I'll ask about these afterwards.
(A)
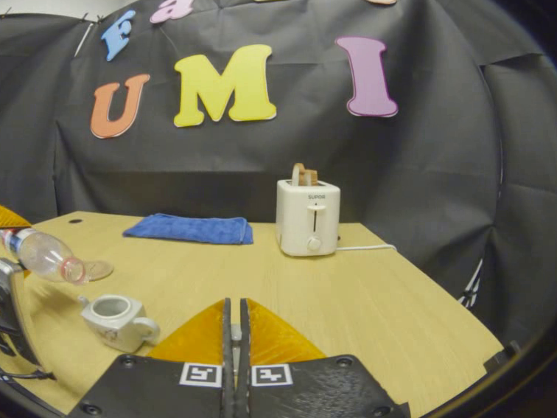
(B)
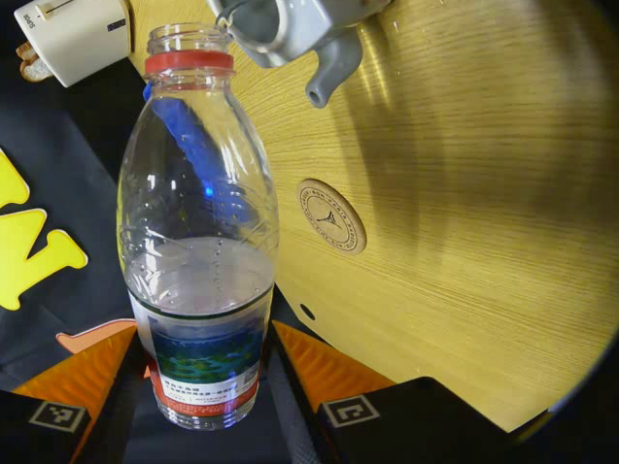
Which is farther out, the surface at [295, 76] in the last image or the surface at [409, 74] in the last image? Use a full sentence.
Looking at the surface at [295, 76] in the last image and the surface at [409, 74] in the last image, the one further back is the surface at [295, 76] in the last image.

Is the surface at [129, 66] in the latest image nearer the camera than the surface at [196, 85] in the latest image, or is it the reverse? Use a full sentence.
Weighing the surface at [129, 66] in the latest image against the surface at [196, 85] in the latest image for camera distance, the nearer is the surface at [196, 85] in the latest image.

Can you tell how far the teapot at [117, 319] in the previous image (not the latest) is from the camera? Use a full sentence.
The range from the camera to the teapot at [117, 319] in the previous image (not the latest) is 0.16 m.

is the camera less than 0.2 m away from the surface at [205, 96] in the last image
Yes.

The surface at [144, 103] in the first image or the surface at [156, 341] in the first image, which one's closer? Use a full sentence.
Measured from the camera, the closer of the surface at [156, 341] in the first image and the surface at [144, 103] in the first image is the surface at [156, 341] in the first image.

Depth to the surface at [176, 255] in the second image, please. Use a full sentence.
Measured from the camera, the surface at [176, 255] in the second image is 0.09 m away.

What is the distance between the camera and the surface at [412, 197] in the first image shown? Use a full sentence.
The surface at [412, 197] in the first image shown sits 0.62 m from the camera.

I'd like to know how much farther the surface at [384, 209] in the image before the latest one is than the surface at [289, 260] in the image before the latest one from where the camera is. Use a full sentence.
Depth-wise, the surface at [384, 209] in the image before the latest one exceeds the surface at [289, 260] in the image before the latest one by 0.19 m.

